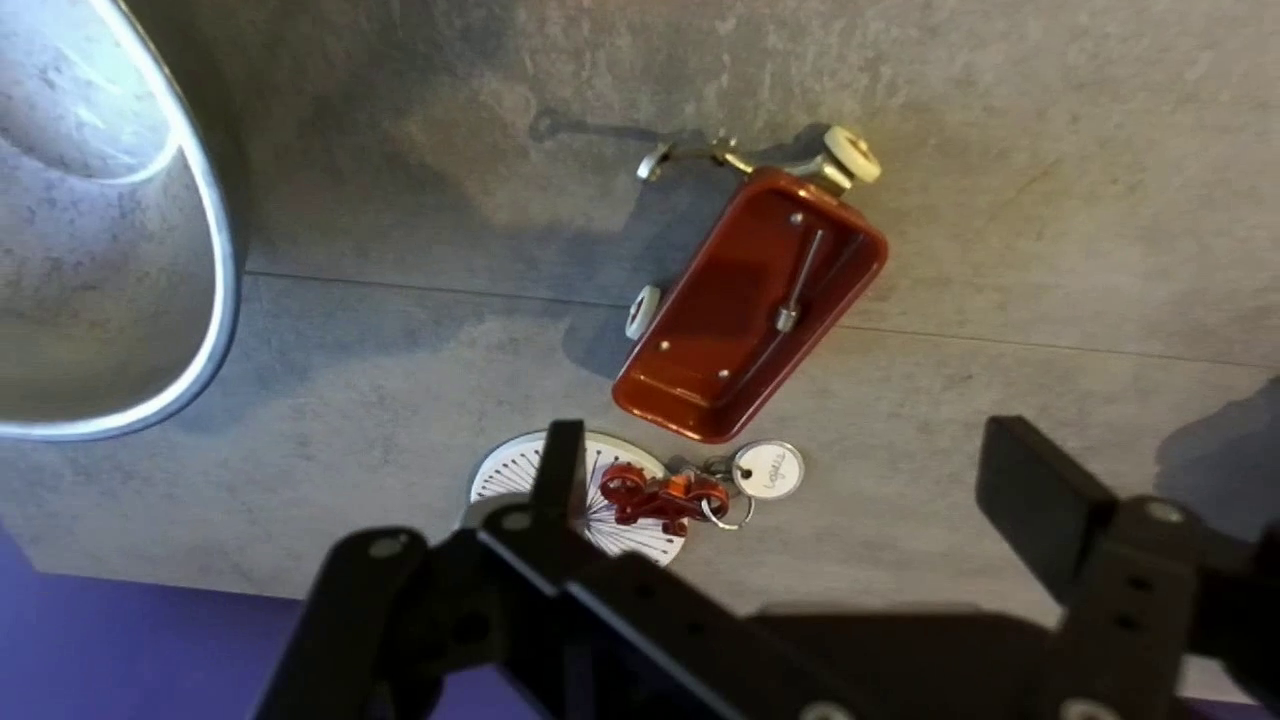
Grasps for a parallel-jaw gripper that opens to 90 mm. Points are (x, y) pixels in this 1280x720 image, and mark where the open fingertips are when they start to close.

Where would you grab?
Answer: [[622, 237], [846, 326]]

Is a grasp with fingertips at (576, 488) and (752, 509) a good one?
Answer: Yes

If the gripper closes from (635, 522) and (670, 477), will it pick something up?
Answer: No

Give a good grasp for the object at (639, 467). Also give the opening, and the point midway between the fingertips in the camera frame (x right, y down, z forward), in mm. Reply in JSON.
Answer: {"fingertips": [[581, 488], [748, 503]], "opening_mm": 77, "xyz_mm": [9, 61, 340]}

